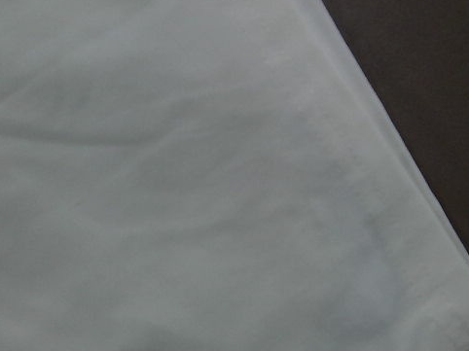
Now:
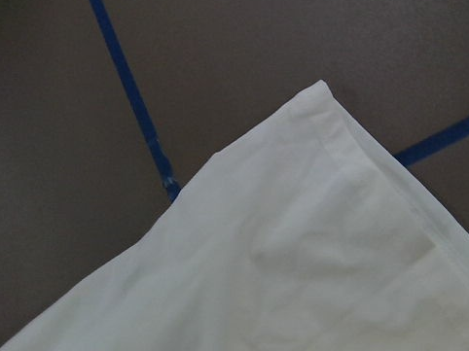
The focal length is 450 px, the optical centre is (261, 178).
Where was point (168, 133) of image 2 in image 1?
out of view
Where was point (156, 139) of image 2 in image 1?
out of view
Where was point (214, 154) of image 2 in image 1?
out of view
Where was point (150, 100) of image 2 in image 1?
out of view
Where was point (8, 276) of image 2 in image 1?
out of view
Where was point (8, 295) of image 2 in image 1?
out of view
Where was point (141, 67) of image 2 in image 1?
out of view
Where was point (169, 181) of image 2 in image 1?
out of view
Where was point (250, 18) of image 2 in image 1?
out of view
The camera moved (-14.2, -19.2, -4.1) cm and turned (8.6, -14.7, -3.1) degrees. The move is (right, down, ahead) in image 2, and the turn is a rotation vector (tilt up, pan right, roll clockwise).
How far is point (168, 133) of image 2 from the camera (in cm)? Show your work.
In image 1: out of view, so can't triangulate
Depth ~ 31.3 cm
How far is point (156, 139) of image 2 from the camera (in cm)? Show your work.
In image 1: out of view, so can't triangulate
Depth ~ 31.4 cm
